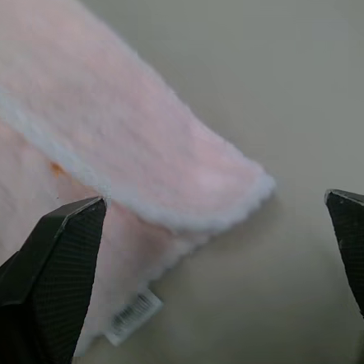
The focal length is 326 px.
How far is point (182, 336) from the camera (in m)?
0.12
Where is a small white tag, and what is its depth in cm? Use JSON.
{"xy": [131, 315], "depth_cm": 12.2}
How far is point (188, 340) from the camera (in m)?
0.12
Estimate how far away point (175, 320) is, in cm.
12.5
